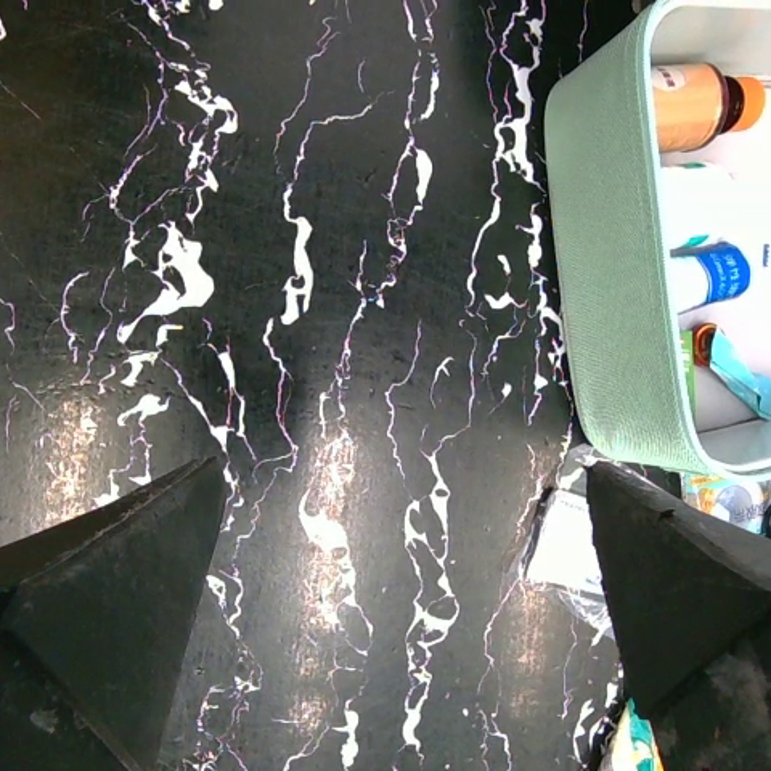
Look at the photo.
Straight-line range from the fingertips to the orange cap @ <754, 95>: 12.7 inches.
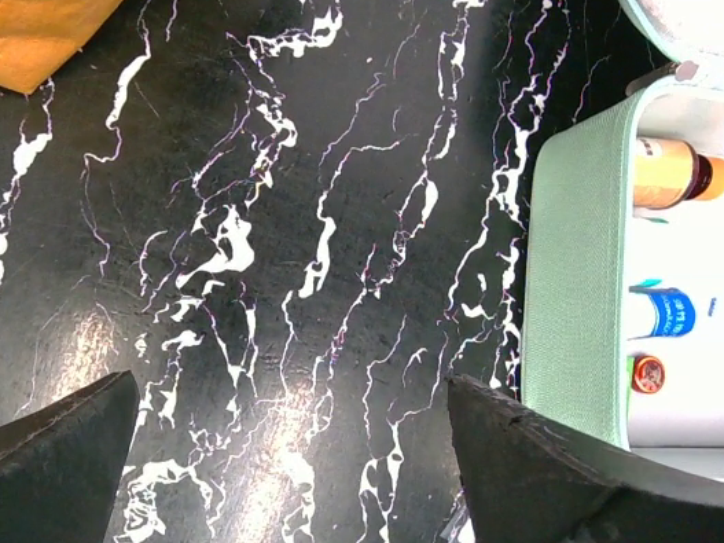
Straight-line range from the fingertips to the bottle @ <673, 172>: 12.2 inches.
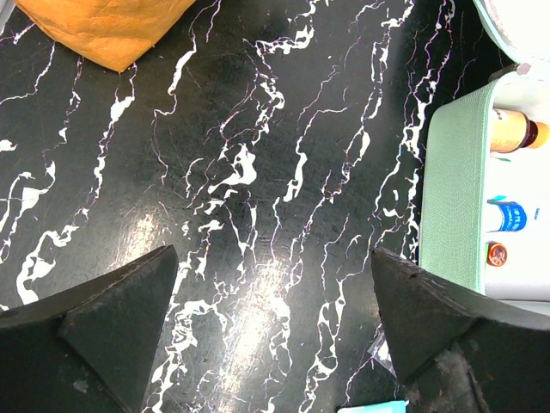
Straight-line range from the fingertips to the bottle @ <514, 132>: 12.4 inches.
